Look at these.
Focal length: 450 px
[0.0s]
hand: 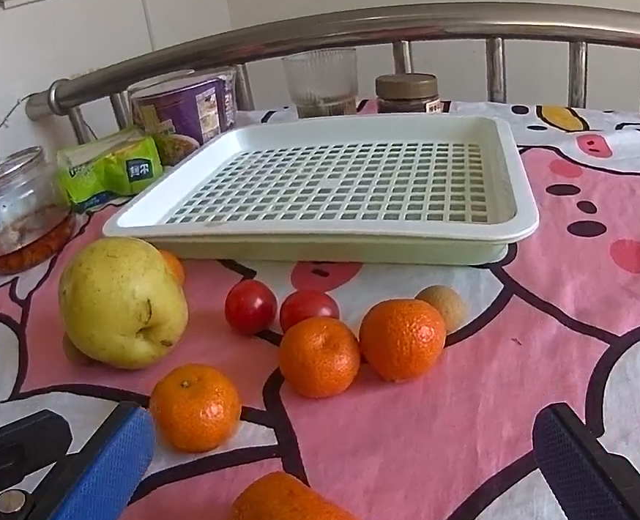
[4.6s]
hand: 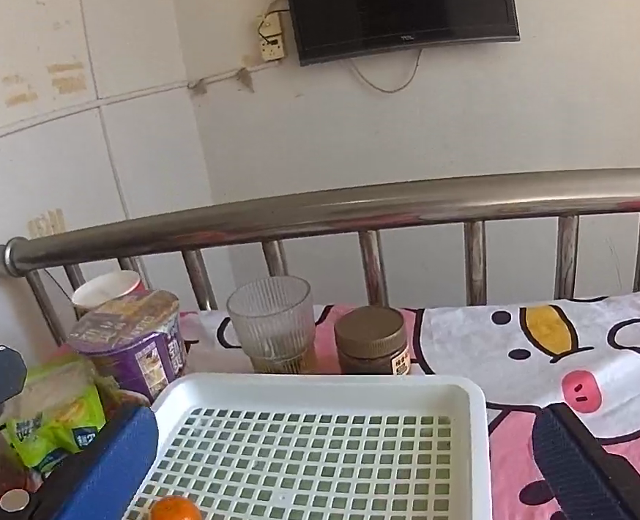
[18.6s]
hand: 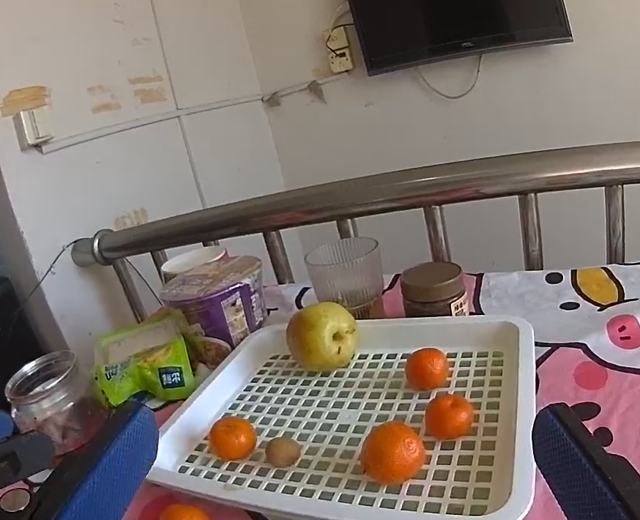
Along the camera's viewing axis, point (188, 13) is 138.8 cm out.
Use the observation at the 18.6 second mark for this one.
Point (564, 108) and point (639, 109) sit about 29.5 cm from each other.
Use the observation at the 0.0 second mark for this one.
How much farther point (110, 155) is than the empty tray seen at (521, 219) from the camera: 19.6 cm.
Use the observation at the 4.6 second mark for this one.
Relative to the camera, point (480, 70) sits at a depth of 137.5 cm.
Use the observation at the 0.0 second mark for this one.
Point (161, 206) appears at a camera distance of 38.5 cm.
